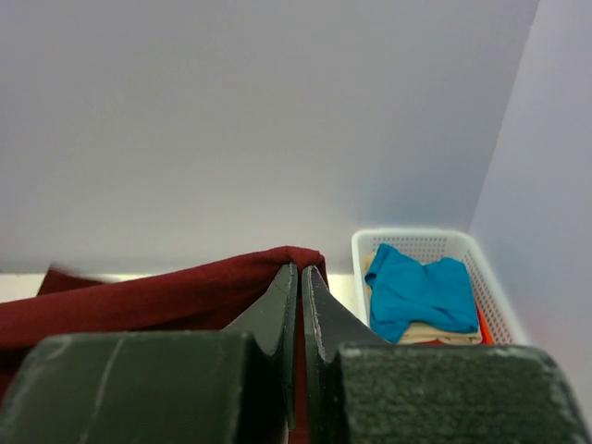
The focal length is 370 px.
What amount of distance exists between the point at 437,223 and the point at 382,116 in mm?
279

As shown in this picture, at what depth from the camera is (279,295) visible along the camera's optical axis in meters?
0.10

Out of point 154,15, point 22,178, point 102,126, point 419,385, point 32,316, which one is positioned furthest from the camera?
point 22,178

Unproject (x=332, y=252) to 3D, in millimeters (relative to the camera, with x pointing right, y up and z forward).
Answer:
(67, -58, 842)

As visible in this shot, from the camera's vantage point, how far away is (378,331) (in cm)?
63.1

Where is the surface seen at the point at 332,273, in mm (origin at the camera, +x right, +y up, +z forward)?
(68, -107, 858)

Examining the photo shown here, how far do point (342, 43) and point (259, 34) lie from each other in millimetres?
132

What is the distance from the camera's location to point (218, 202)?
0.76 meters

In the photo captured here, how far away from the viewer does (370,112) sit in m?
0.64

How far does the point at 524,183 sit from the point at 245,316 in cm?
63.1

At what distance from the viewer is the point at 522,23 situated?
0.55 m

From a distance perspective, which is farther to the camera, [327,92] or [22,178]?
[22,178]

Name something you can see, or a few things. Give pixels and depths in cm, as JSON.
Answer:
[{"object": "bright blue t-shirt", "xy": [416, 291], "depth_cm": 69.0}]

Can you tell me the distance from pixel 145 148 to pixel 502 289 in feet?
2.36

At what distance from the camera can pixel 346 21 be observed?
1.823ft

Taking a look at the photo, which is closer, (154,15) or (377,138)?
(154,15)

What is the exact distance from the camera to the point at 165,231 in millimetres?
817

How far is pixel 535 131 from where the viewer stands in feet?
1.84
